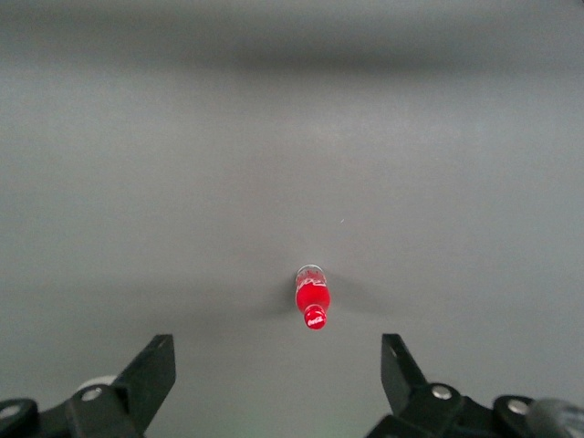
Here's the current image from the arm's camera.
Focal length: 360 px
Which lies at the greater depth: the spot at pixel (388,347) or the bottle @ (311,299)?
the bottle @ (311,299)
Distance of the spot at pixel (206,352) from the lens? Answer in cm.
66.1 centimeters
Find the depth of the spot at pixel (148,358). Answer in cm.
12.2 centimeters
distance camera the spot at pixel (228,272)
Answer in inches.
25.0 inches
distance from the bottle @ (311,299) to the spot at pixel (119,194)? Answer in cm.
36.8 centimeters
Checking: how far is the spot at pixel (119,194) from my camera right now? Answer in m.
0.617 meters
